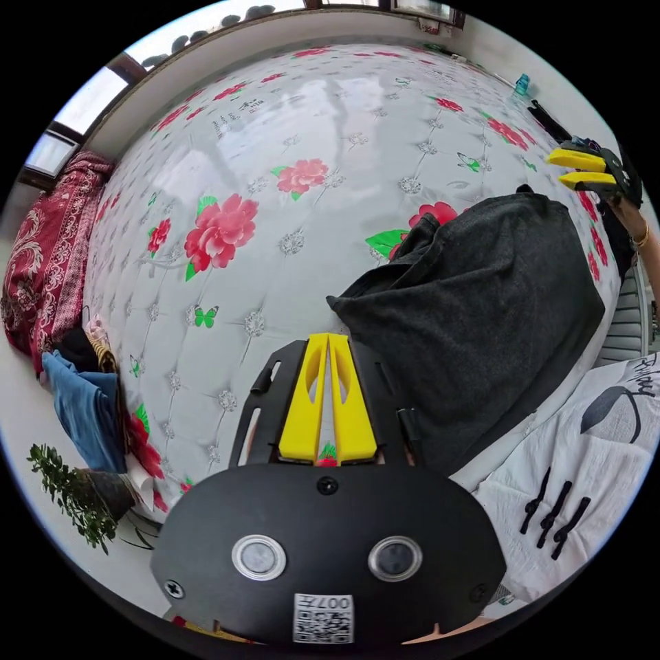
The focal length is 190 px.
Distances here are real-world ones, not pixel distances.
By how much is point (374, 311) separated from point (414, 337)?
5.4cm

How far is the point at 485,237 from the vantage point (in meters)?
0.203

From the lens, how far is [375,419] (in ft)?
0.234

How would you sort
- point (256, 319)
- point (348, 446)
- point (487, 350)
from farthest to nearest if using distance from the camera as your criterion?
point (256, 319)
point (487, 350)
point (348, 446)

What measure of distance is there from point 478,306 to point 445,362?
0.277 feet

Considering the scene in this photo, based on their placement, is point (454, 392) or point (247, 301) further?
point (247, 301)

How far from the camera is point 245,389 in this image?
255 millimetres

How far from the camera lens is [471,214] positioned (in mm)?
209

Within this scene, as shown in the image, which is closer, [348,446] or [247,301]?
[348,446]

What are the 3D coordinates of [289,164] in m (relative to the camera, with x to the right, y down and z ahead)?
(-0.077, -0.294, 0.249)

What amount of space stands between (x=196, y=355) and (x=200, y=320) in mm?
57

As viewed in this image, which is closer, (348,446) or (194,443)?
(348,446)

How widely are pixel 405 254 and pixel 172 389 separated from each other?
1.448 ft

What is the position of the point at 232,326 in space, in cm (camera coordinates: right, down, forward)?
(-14.8, -1.2, 25.8)

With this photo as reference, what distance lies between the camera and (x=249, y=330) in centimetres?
25.4

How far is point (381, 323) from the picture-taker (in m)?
0.208

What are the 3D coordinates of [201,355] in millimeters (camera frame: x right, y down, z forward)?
(-212, 32, 265)

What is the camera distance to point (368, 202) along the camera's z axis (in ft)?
0.773

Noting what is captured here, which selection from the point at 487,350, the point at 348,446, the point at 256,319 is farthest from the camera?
the point at 256,319

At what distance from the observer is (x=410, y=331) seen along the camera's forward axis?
205 mm

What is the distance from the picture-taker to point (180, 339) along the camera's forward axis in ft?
0.889

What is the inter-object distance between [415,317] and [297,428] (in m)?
0.182

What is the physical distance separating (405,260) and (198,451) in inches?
18.11
